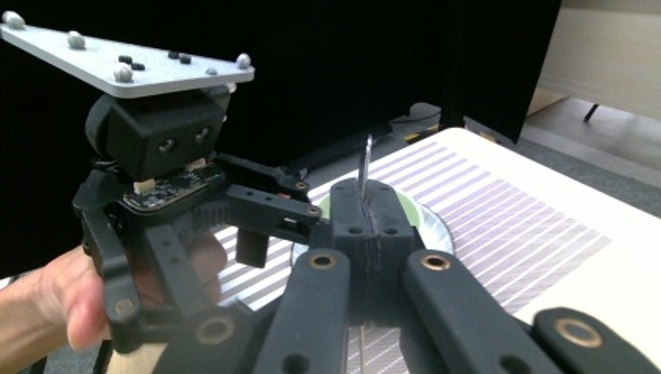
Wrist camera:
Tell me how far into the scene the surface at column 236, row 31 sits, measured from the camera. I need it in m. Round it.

Maybe 1.12 m.

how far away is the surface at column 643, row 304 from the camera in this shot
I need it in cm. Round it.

About 31 cm from the camera.

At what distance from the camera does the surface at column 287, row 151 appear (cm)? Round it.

146 cm from the camera.

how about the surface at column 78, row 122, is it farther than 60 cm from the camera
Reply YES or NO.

YES

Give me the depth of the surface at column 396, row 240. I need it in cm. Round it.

Roughly 8 cm from the viewpoint.

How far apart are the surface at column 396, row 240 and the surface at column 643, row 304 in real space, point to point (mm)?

~373 mm

